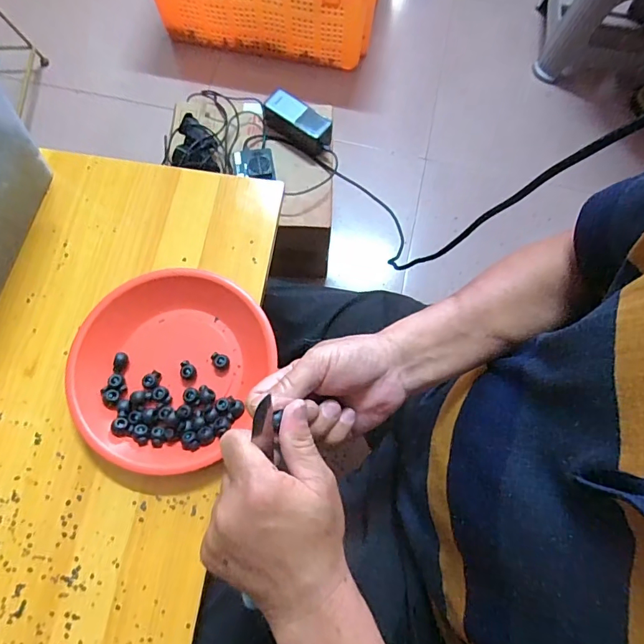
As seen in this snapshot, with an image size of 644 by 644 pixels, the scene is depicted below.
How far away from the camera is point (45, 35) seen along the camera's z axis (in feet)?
4.07

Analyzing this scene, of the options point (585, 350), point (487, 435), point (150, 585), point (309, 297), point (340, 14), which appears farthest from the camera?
point (340, 14)

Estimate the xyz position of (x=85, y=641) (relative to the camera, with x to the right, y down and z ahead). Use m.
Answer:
(-0.203, 0.274, 0.374)

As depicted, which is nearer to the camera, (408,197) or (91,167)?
(91,167)

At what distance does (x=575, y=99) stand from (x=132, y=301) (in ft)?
4.37

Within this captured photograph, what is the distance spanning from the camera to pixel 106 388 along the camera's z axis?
423mm

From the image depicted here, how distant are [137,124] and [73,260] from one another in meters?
0.87

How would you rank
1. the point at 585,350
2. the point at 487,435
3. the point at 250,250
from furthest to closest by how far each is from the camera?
the point at 250,250, the point at 487,435, the point at 585,350

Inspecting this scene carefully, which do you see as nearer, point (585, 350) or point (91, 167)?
point (585, 350)

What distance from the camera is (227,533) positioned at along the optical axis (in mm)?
267

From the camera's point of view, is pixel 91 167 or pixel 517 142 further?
pixel 517 142

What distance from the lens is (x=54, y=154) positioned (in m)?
0.51

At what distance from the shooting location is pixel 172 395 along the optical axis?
1.399 feet

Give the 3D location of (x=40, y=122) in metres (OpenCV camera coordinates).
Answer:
(-0.771, -0.546, 1.196)

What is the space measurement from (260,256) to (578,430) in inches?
13.38

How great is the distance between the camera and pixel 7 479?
411 mm

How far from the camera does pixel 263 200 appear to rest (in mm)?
491

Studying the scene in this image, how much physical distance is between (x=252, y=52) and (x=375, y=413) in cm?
116.7

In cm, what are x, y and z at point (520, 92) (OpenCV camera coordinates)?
(56.0, -64.8, 123.5)

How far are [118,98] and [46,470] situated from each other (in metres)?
1.05

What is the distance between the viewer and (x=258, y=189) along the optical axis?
496 millimetres

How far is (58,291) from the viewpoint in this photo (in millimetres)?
465

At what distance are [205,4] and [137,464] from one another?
1128 mm
